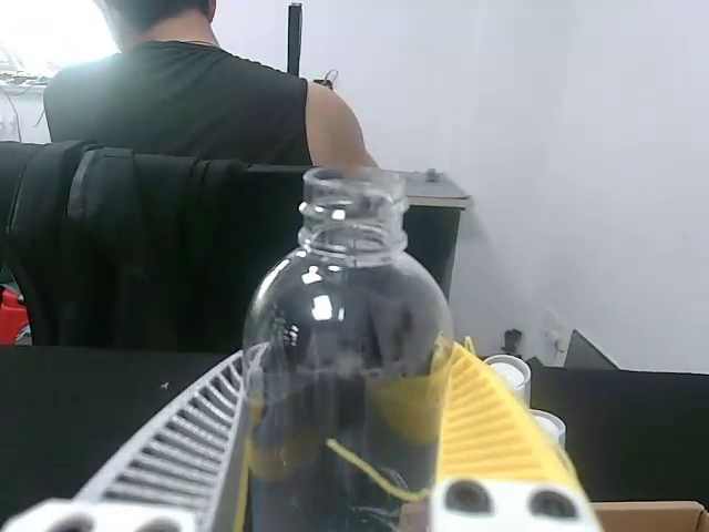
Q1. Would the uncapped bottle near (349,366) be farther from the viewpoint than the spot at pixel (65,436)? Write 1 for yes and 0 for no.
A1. 0

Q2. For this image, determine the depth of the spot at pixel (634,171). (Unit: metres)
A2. 1.256 metres

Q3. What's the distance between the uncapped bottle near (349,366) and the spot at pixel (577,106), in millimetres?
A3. 1696 millimetres

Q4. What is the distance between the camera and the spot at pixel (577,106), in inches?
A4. 61.0 inches

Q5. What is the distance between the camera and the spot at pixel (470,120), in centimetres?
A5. 177.1 centimetres

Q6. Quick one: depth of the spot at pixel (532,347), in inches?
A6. 70.5 inches

